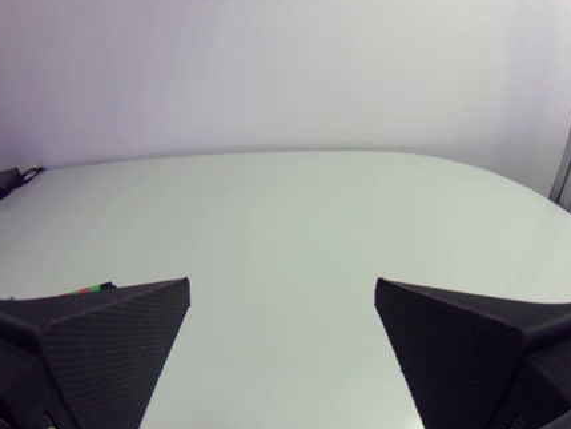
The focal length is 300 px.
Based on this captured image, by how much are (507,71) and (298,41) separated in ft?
1.696

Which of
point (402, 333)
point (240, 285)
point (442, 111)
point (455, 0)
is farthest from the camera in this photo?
point (442, 111)

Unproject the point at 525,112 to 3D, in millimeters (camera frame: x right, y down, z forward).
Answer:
(632, -265, 580)

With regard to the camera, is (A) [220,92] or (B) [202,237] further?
(A) [220,92]

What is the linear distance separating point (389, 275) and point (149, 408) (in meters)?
0.340

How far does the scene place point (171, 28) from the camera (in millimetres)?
569

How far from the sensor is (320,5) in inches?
20.58

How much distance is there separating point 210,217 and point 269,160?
9.19 inches

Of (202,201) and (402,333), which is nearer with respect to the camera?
(402,333)

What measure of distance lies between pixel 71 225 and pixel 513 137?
1.109m

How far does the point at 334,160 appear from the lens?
0.671 m

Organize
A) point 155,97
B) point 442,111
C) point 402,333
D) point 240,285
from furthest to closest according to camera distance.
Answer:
1. point 155,97
2. point 442,111
3. point 240,285
4. point 402,333

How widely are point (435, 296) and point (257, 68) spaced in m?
0.657

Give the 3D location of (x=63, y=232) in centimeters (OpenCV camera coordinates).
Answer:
(-47.7, 4.1, 52.3)

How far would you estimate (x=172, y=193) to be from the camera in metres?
0.608

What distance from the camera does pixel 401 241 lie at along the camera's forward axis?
439 millimetres

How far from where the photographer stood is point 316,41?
574mm

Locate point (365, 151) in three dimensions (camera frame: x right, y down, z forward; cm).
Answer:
(19.2, -15.2, 70.2)

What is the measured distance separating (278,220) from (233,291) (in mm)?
160

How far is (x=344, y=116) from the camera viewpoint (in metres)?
0.672

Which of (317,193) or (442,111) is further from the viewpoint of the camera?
(442,111)

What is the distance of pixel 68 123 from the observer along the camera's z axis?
0.734 m

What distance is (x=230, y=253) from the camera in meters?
0.450
